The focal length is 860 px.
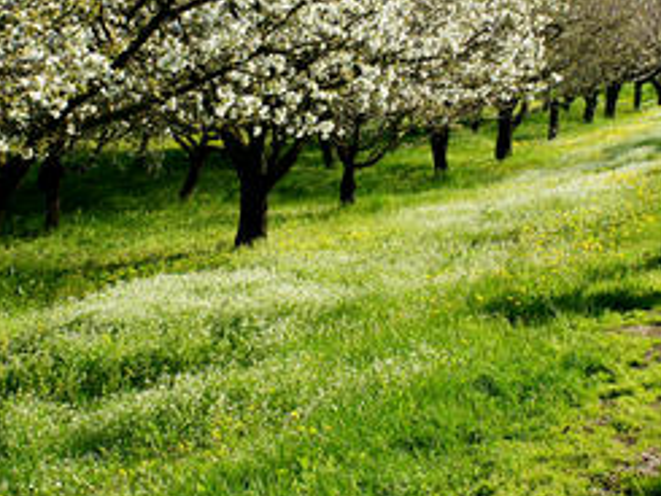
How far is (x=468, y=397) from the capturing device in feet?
21.8

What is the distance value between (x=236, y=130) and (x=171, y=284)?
4430 mm

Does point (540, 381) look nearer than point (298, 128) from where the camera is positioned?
Yes

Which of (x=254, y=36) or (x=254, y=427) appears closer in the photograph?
(x=254, y=427)

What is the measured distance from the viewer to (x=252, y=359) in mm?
9554

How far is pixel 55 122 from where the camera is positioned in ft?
38.8

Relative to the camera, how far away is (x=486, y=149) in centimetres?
4211

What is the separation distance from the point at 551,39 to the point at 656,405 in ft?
105

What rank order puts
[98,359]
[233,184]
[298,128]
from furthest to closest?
1. [233,184]
2. [298,128]
3. [98,359]

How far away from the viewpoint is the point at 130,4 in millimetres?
12448

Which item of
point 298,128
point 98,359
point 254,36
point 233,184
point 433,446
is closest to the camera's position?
point 433,446

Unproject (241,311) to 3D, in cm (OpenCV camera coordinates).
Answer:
(-115, 79, 1135)

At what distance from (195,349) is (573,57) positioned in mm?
32064

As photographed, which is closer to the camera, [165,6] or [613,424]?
[613,424]

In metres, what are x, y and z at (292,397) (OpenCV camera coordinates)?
(-0.33, 1.29, 7.80)

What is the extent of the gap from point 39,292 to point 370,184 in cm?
1602

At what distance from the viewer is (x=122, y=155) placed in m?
33.0

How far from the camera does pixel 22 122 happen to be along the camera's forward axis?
451 inches

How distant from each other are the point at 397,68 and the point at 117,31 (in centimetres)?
706

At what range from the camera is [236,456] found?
20.8 feet

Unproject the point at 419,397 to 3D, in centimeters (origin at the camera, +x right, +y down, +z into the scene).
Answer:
(69, 113, 679)

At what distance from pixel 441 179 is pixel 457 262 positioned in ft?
58.8

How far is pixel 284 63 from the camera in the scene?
12991 mm
